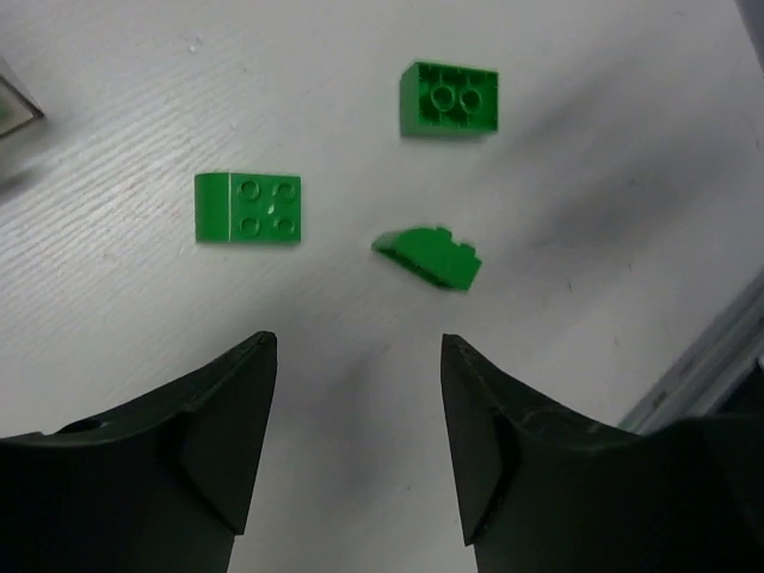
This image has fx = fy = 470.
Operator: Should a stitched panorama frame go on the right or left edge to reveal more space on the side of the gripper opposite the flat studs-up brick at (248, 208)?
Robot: right
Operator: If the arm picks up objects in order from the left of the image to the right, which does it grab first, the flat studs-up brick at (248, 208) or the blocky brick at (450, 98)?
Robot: the flat studs-up brick
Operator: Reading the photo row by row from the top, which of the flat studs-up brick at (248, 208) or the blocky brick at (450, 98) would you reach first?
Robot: the blocky brick
